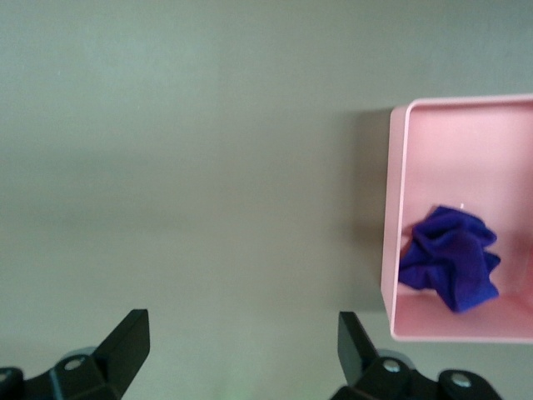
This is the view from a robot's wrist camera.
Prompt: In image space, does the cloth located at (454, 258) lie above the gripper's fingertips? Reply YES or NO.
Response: YES.

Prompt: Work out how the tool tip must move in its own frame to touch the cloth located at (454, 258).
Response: 11.2 inches to the right, 2.3 inches down and 11.7 inches forward.

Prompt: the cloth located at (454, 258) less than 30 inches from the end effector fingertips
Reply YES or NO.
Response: YES.

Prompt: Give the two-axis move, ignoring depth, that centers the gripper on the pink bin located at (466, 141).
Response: 11.7 inches to the right and 4.4 inches up.

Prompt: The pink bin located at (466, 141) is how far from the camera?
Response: Roughly 18.0 inches.

